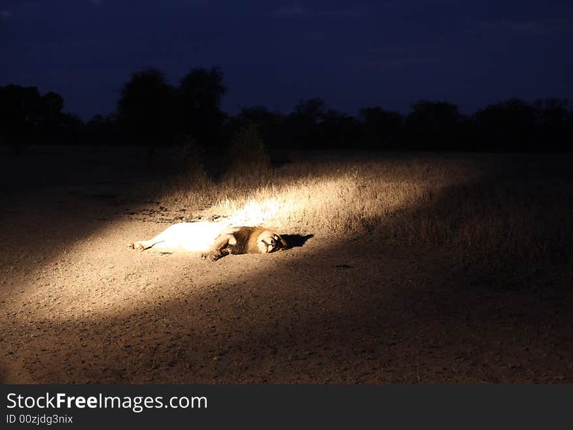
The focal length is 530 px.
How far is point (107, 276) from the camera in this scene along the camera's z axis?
21.8 feet

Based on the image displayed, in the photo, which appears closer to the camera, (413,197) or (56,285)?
(56,285)

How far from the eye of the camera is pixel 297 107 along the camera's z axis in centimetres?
6003

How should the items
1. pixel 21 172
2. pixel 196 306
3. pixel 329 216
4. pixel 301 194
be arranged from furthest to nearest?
1. pixel 21 172
2. pixel 301 194
3. pixel 329 216
4. pixel 196 306

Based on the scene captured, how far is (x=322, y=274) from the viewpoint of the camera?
21.7ft

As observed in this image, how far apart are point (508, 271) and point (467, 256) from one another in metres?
0.60

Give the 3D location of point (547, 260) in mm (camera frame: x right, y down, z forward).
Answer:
(3330, 577, 6804)

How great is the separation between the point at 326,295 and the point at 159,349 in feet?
6.60

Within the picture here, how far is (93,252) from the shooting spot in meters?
7.82

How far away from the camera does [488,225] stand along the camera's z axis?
818 cm

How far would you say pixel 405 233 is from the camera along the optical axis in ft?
27.3

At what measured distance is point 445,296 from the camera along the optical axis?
577 centimetres

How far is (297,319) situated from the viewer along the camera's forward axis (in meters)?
5.13

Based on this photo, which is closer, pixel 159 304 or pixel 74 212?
pixel 159 304

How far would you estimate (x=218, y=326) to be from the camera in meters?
5.00

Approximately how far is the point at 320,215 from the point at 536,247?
3869mm

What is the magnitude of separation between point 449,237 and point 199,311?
13.7ft

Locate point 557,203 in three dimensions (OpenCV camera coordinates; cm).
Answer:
(524, -23, 1029)

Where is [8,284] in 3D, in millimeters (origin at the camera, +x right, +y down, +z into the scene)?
(-3353, 837, 6442)

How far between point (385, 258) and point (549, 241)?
2.33m

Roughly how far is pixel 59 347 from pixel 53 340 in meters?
0.21

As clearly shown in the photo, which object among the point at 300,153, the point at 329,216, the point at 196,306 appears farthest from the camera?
the point at 300,153

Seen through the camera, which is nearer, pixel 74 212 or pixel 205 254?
pixel 205 254
